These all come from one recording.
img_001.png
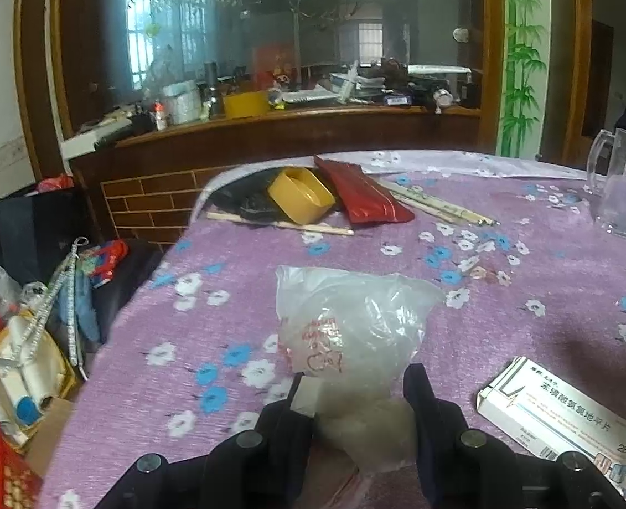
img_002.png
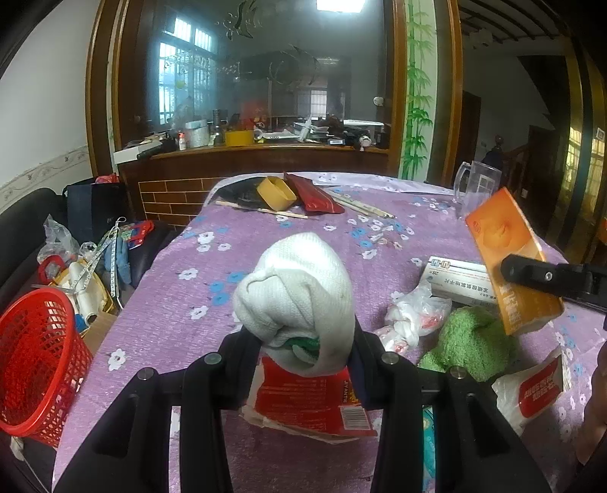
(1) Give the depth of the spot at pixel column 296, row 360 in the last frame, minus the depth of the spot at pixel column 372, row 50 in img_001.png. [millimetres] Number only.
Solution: -673
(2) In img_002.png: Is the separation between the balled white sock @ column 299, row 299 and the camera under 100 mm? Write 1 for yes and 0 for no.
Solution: 1
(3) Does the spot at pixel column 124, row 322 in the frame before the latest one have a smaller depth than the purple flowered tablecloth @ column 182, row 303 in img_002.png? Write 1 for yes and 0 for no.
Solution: 0
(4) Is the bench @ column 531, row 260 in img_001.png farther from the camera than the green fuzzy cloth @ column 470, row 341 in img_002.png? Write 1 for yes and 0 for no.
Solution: 1
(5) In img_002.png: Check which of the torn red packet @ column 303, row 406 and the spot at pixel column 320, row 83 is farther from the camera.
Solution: spot at pixel column 320, row 83
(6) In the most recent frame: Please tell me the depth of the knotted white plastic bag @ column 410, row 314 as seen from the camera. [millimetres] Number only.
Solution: 172
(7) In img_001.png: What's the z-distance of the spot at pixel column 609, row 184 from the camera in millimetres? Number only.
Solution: 341
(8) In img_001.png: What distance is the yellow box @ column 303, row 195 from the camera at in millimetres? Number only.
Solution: 370
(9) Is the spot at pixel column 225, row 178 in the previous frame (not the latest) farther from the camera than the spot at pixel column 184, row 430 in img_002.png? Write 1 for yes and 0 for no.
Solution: 1
